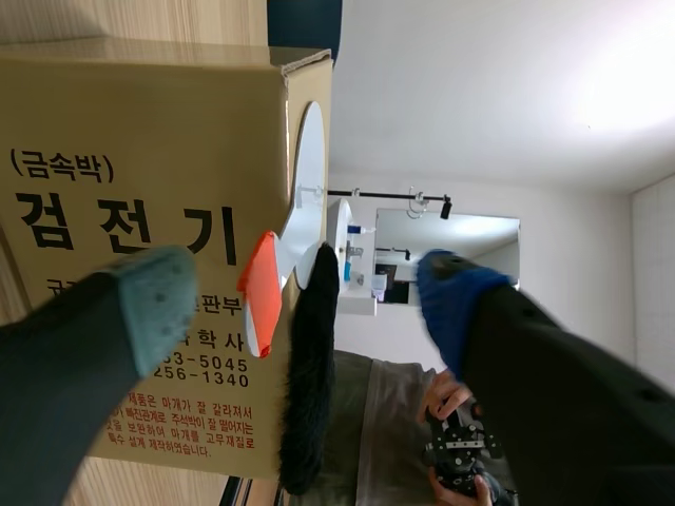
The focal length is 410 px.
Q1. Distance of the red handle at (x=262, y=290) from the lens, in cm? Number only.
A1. 10.5

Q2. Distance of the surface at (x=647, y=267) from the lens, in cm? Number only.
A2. 229.2

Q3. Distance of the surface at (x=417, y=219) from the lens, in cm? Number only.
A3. 268.7

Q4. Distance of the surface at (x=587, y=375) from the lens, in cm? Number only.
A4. 7.0

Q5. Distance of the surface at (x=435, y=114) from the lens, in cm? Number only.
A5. 184.6

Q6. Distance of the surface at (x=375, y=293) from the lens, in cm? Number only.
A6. 254.3

